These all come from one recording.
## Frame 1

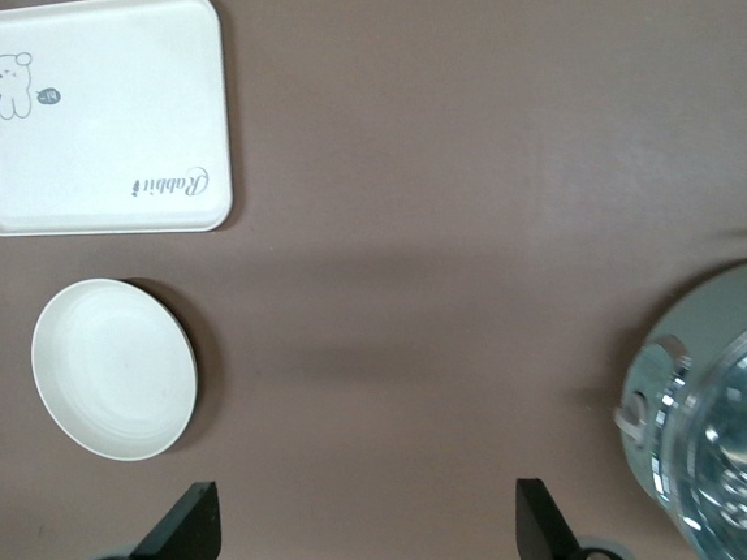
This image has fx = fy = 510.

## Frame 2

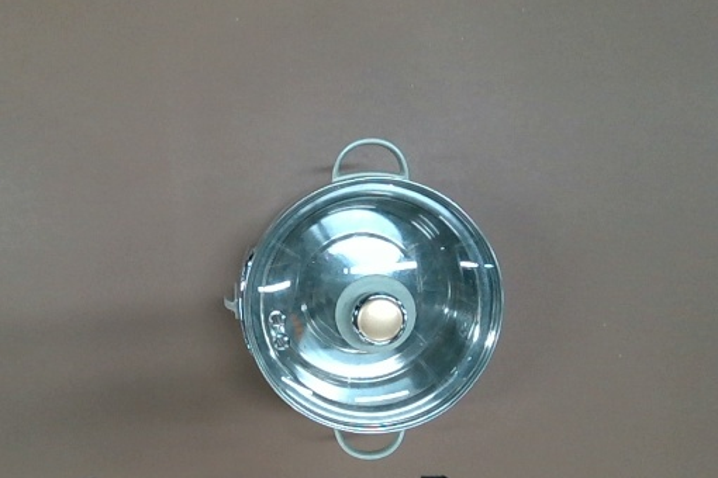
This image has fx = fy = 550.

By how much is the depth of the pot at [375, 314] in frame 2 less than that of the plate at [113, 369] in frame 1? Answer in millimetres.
96
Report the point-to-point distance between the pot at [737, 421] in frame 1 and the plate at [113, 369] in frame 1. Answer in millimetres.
601
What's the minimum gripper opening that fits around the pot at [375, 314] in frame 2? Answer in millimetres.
241
